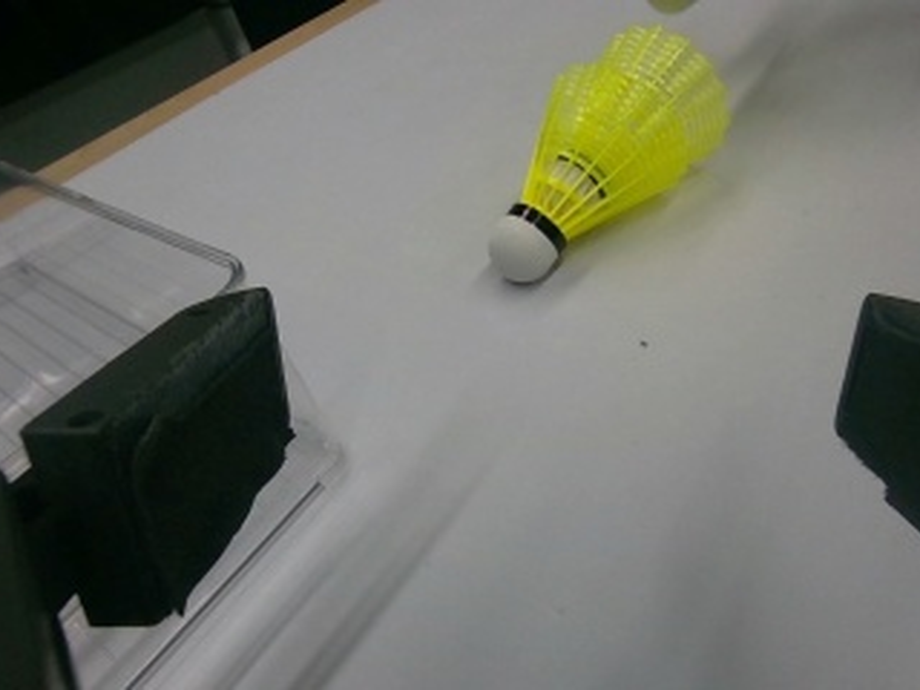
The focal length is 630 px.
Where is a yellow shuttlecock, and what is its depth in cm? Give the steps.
Position in the image: (636, 110)
Endpoints: (553, 93), (632, 206)
Size in the image = √((632 - 553)² + (206 - 93)²) = 138 px
Actual size ≈ 5.6 cm
Depth = focal length · actual size / size in the image = 630 · 5.6 / 138 = 25.6 cm
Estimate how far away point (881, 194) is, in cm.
25.2
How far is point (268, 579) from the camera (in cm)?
17.7
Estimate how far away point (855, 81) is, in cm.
32.0
